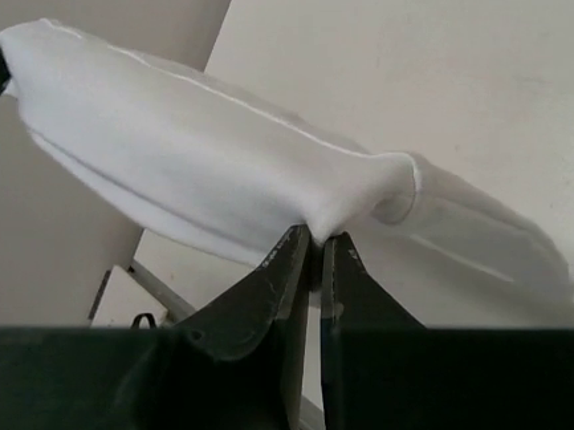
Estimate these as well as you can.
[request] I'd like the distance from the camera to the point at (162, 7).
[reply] 36.4 in
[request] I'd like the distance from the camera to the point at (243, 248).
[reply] 7.7 in
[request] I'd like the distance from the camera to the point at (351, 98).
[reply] 24.6 in
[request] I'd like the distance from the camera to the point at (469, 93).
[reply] 19.8 in
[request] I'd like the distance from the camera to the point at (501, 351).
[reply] 1.3 in
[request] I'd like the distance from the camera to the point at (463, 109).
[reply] 19.9 in
